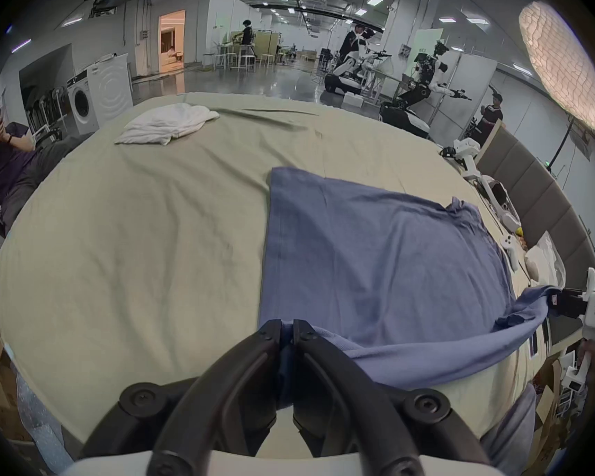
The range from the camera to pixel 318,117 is 61 centimetres.
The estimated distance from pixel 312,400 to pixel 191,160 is 42 centimetres.
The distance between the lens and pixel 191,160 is 34 centimetres.
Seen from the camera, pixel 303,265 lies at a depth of 25 centimetres.
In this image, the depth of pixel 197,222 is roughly 26 centimetres.
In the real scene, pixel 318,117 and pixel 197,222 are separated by 58 centimetres, point to point.
